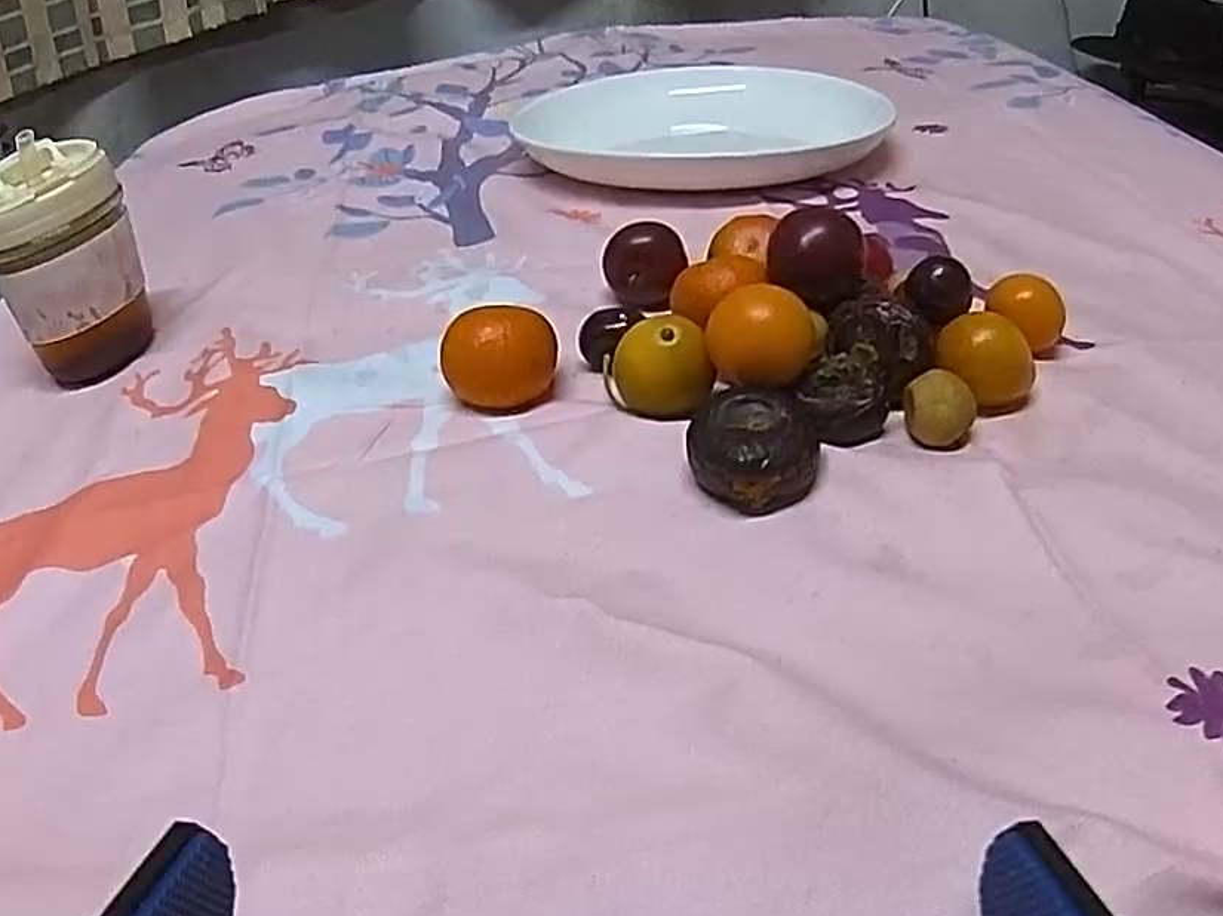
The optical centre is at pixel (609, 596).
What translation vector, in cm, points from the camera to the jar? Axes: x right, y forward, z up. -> (-26.8, 36.1, 17.4)
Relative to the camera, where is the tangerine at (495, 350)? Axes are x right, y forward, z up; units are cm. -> (-4.0, 33.2, 8.6)
